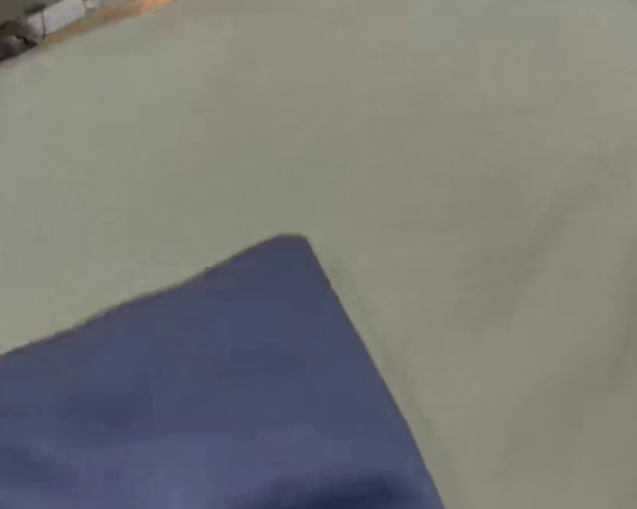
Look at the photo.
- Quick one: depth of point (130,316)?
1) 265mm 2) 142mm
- 2)
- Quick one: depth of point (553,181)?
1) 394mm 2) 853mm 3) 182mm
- 3)
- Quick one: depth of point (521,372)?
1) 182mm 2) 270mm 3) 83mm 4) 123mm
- 4)
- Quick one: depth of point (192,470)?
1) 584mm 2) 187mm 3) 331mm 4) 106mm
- 4)
